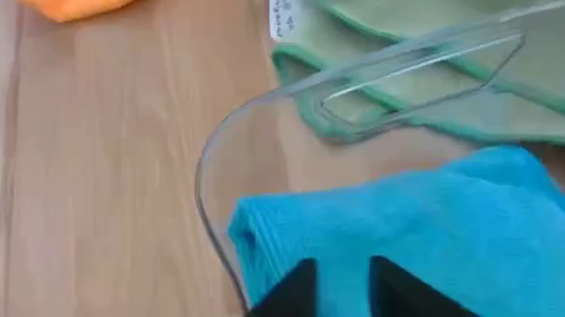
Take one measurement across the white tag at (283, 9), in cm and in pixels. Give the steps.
True span ≈ 2.4 cm
Opposite edges: (270, 9), (307, 9)
Span in pixels = 307 − 270 = 37 px
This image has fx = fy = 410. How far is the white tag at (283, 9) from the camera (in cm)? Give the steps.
Depth = focal length × true span ÷ span in pixels = 410 × 2.4 ÷ 37 = 26.6 cm
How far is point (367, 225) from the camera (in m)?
0.172
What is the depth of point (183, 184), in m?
0.253
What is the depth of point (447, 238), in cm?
17.1
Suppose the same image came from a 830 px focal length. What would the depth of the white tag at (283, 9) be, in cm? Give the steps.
Depth = focal length × true span ÷ span in pixels = 830 × 2.4 ÷ 37 = 53.8 cm
